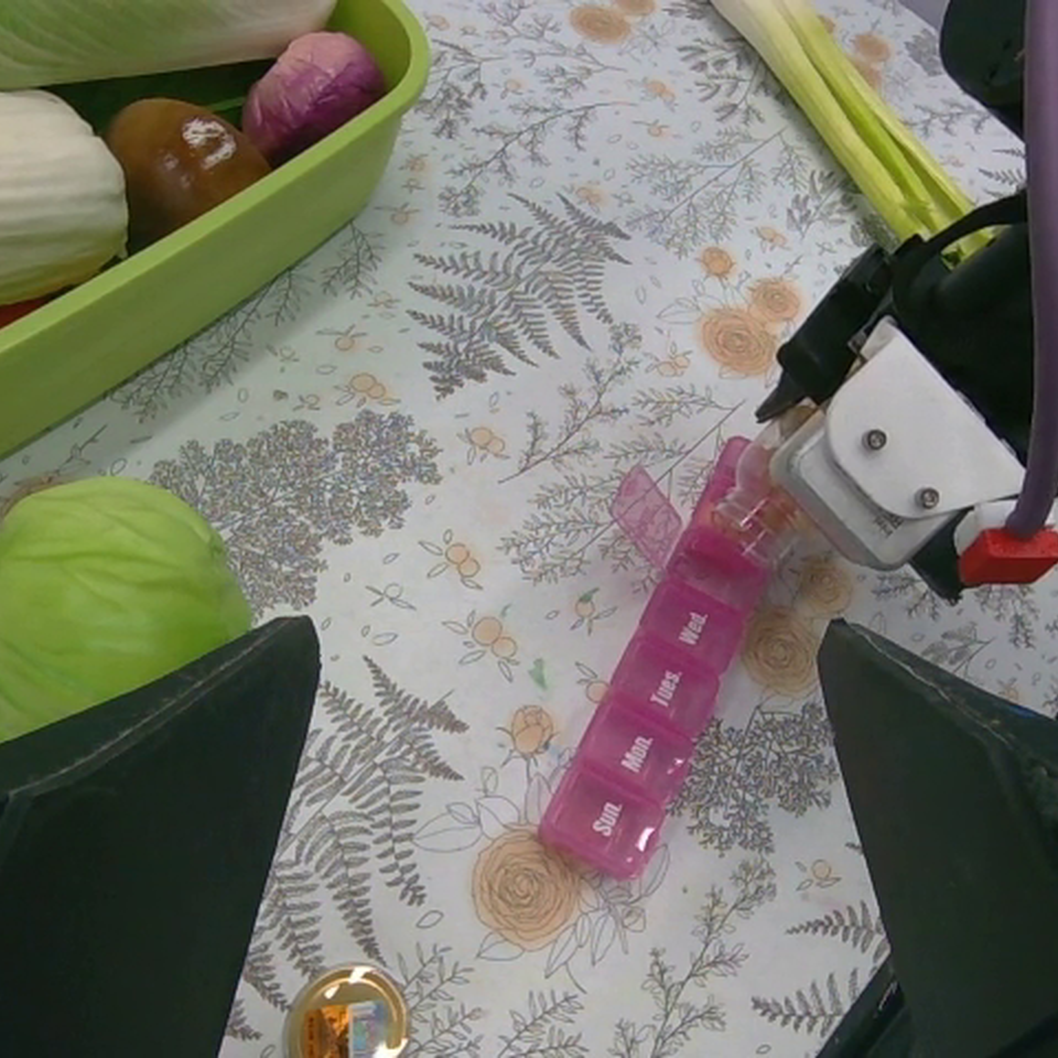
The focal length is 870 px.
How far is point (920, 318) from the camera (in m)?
0.266
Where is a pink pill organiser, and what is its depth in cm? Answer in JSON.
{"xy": [602, 821], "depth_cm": 30.5}
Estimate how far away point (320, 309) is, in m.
0.410
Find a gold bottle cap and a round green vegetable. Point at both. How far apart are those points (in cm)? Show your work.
Gold bottle cap: at (353, 1012), depth ≈ 27.0 cm
Round green vegetable: at (102, 585), depth ≈ 23.8 cm
Difference in the image plane ≈ 15.0 cm
Depth difference = 27.0 − 23.8 = 3.2 cm
Total distance = √(difference in the image plane² + depth difference²) = √(15.0² + 3.2²) = 15.3 cm
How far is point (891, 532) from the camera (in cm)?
21.8
